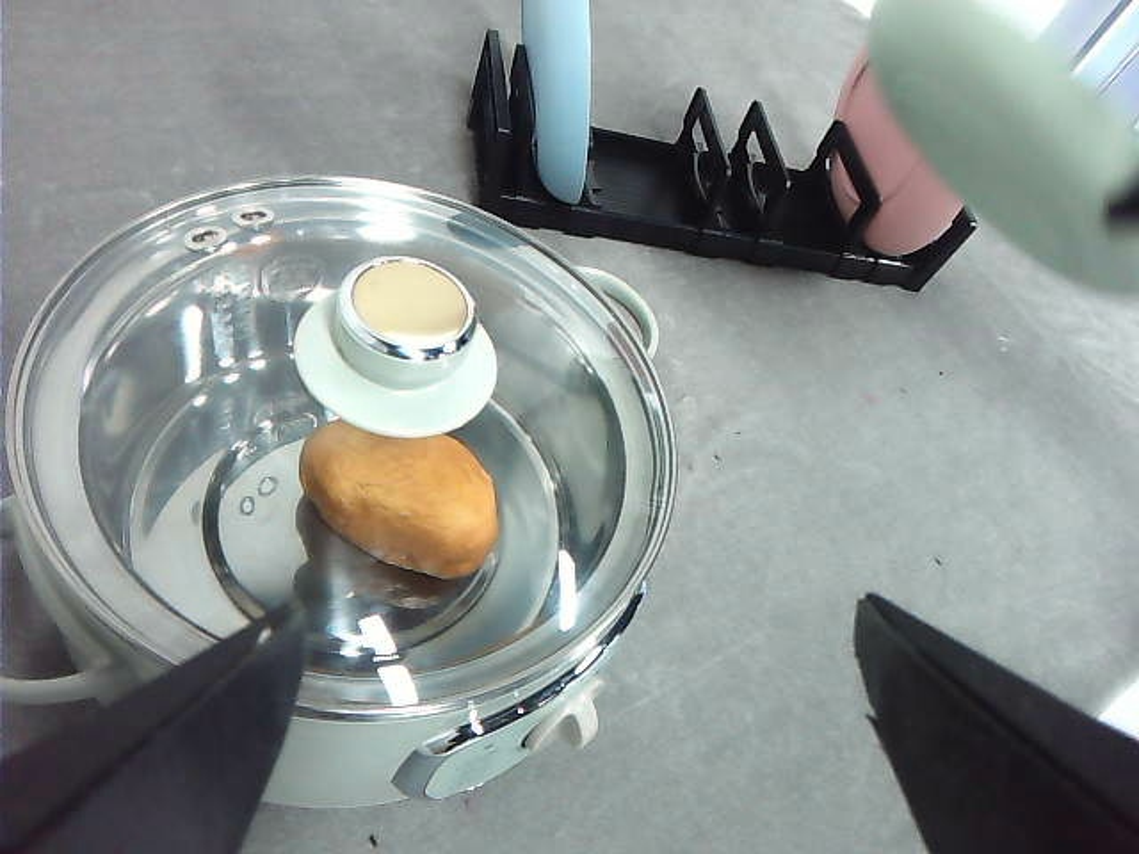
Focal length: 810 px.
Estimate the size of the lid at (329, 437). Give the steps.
Physical size ~ 24.0 cm
Edge pixels: (28, 331), (656, 553)
Size in the image = sqrt((656 - 28)**2 + (553 - 331)**2) = 666 px
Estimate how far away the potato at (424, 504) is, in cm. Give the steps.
Physical size ~ 8.4 cm
Edge pixels: (304, 488), (496, 514)
Size in the image = sqrt((496 - 304)**2 + (514 - 488)**2) = 194 px
Depth = focal length * physical size / size in the image = 810 * 8.4 / 194 = 35.1 cm
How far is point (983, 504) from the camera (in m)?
0.603
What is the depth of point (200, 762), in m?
0.094
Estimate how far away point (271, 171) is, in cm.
56.7
